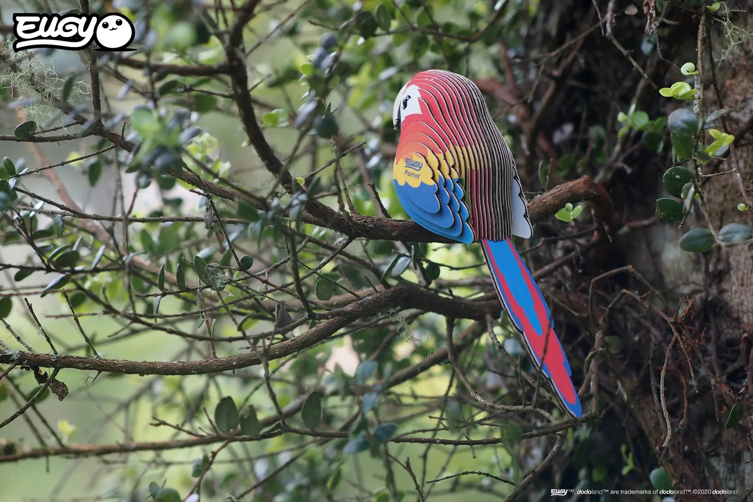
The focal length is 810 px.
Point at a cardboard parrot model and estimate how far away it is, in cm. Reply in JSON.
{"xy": [474, 202], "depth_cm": 11.4}
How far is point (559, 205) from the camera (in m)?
0.125
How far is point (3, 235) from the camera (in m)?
0.143
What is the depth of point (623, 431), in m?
0.149
